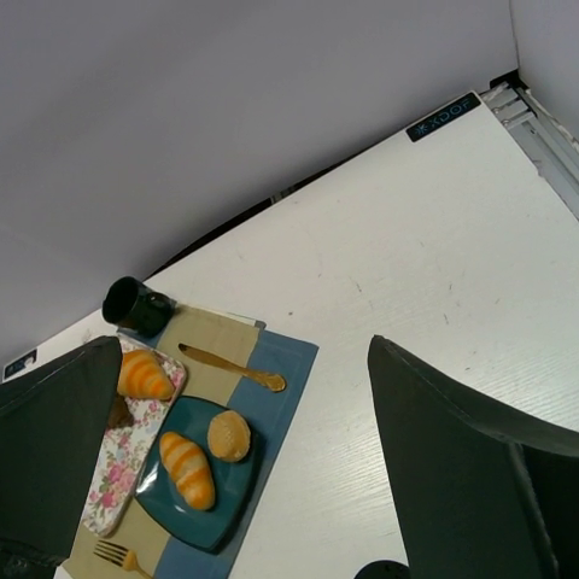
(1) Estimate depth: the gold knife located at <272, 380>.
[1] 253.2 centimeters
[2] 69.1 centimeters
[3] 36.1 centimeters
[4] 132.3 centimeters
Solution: [2] 69.1 centimeters
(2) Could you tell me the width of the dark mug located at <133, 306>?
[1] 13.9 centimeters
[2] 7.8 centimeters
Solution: [2] 7.8 centimeters
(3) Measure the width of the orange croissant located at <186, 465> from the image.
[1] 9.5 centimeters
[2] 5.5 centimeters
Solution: [2] 5.5 centimeters
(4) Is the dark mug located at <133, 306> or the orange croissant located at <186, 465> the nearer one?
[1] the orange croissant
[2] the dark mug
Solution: [1] the orange croissant
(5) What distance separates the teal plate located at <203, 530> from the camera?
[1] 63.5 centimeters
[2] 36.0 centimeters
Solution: [1] 63.5 centimeters
